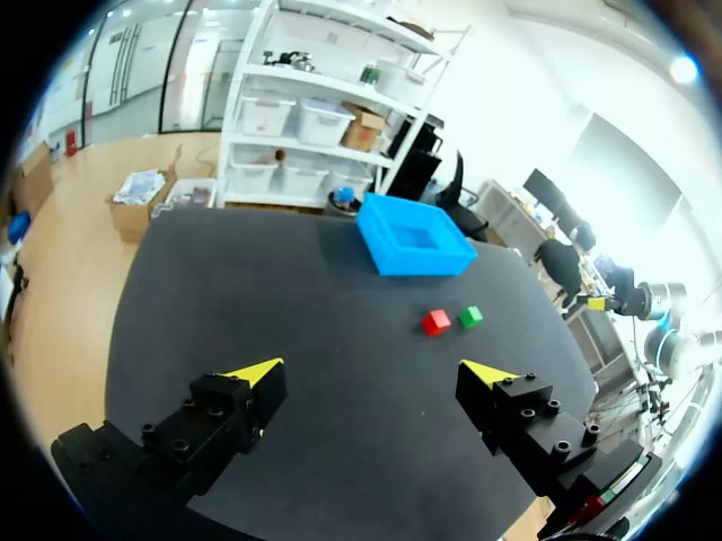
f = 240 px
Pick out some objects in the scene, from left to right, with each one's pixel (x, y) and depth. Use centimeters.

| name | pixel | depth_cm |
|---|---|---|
| white storage bin | [200, 192] | 117.3 |
| white storage bin | [254, 169] | 120.5 |
| white storage bin | [265, 113] | 94.8 |
| white metal shelf | [288, 140] | 111.9 |
| white storage bin | [302, 176] | 137.4 |
| white storage bin | [322, 123] | 109.2 |
| white storage bin | [343, 174] | 155.7 |
| cardboard box | [362, 133] | 126.1 |
| white storage bin | [399, 82] | 104.2 |
| blue plastic box | [402, 237] | 53.7 |
| red cube | [437, 321] | 36.3 |
| green cube | [470, 317] | 41.5 |
| black office chair | [474, 228] | 159.3 |
| black computer monitor | [538, 185] | 234.7 |

